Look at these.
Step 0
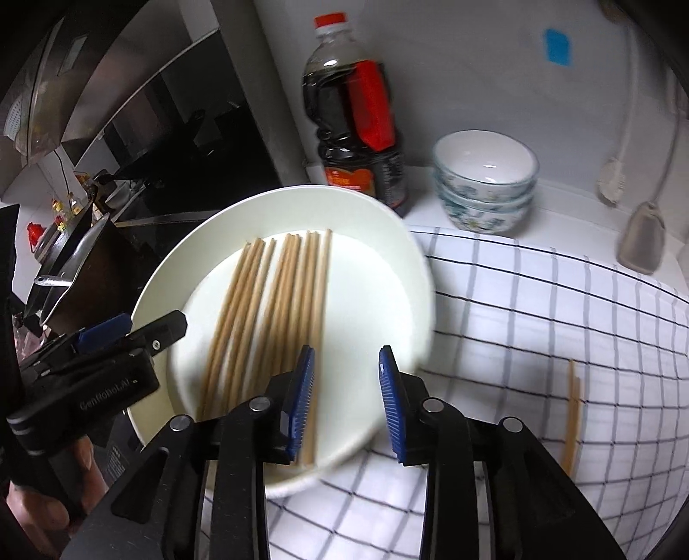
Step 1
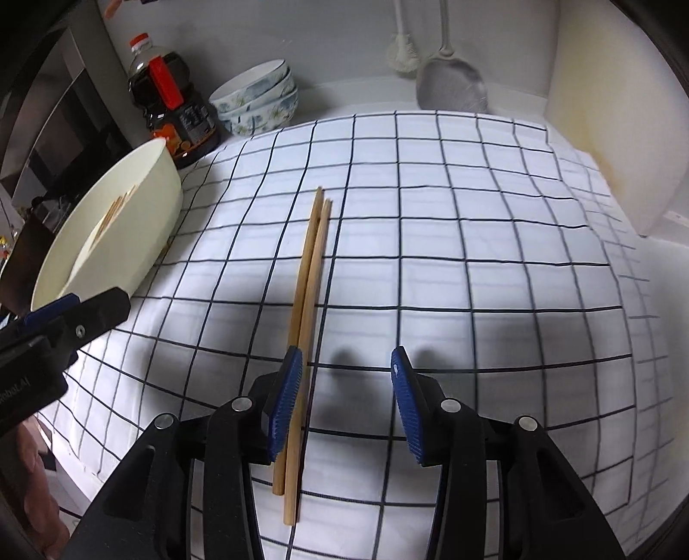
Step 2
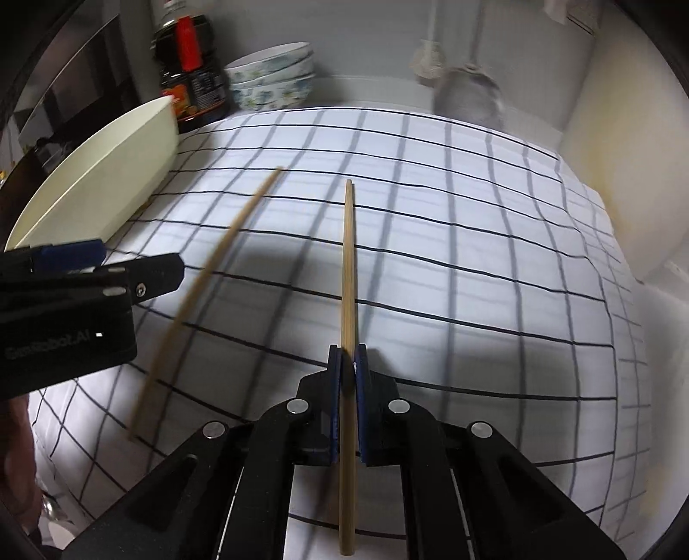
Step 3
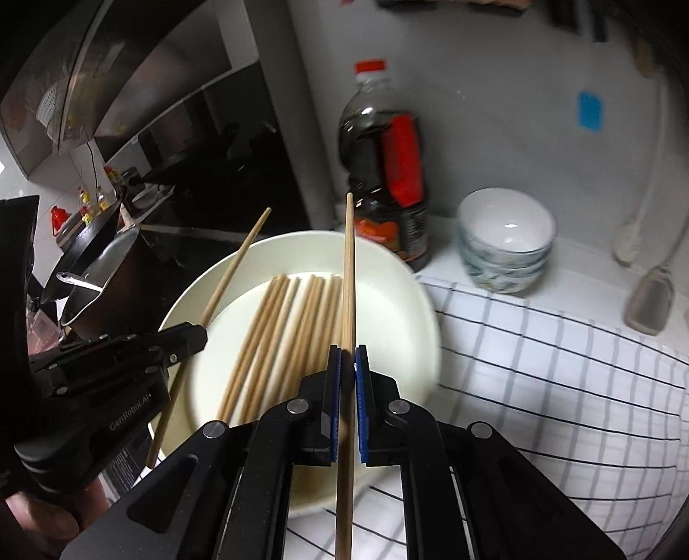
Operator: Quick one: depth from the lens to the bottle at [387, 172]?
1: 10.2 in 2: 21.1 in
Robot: 1
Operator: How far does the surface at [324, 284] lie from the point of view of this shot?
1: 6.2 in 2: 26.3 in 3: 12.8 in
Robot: 3
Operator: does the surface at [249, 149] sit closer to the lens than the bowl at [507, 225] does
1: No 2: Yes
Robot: 1
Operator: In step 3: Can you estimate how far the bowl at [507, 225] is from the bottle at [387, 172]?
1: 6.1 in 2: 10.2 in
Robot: 1
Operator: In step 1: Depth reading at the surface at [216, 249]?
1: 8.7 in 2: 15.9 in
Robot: 1
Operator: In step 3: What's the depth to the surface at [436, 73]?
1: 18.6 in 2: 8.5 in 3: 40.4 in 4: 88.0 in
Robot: 2
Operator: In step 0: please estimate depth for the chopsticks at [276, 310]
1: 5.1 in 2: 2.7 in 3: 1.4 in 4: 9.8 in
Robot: 4
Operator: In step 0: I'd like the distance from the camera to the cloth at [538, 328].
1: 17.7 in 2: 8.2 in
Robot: 2
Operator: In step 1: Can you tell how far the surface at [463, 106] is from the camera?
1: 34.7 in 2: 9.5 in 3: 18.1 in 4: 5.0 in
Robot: 2
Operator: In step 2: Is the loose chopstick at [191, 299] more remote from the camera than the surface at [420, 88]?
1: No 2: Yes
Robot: 1
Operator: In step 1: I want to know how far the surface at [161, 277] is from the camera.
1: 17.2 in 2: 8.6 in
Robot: 2
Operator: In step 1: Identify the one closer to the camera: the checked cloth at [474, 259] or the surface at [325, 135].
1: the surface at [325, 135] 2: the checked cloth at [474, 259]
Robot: 2
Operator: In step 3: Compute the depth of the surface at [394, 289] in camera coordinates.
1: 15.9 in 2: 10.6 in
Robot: 2
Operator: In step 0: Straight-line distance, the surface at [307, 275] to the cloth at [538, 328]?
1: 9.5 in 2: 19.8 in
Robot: 1
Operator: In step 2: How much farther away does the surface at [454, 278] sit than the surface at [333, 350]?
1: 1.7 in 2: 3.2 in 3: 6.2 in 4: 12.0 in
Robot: 1
